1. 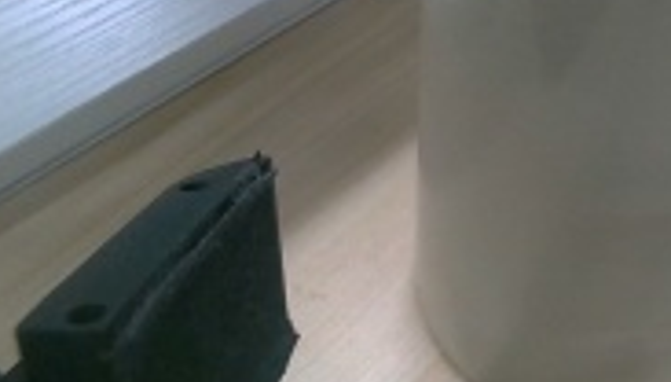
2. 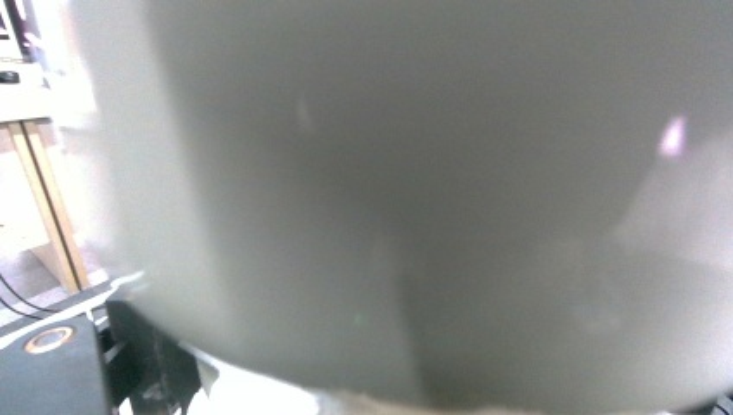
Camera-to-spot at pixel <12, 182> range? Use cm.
116 centimetres
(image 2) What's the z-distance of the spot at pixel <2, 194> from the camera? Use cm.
114 centimetres
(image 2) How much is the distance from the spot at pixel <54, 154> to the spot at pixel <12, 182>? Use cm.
14 centimetres
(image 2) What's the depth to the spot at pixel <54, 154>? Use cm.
121 centimetres
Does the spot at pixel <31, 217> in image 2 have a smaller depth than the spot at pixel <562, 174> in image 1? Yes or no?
No
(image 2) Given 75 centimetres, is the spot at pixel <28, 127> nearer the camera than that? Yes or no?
No
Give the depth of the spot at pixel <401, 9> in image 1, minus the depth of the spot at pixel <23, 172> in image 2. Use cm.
-93 centimetres
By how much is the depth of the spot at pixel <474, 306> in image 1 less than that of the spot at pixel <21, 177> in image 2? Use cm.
102 centimetres
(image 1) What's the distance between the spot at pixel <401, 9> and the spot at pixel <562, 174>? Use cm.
14 centimetres
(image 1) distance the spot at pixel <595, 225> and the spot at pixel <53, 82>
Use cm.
15 centimetres
